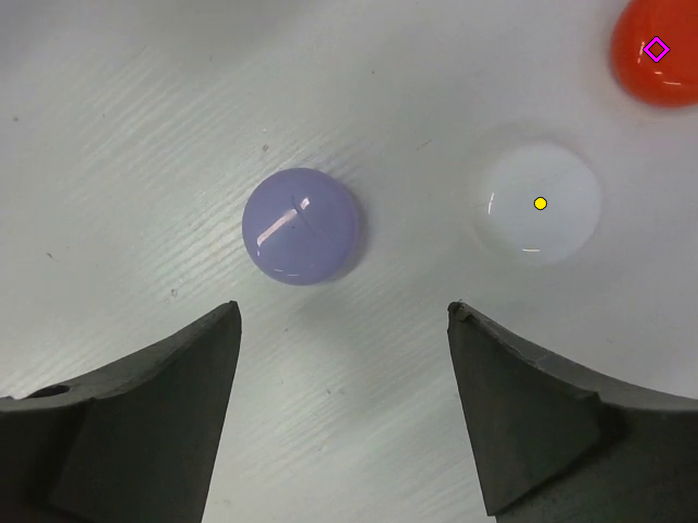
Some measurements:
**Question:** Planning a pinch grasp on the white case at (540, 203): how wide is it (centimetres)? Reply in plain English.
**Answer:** About 4.4 cm.

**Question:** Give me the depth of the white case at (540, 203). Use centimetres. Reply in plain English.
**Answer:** The depth is 15.9 cm.

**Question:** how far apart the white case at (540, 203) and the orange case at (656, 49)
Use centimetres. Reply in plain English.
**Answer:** Around 6.8 cm, point to point.

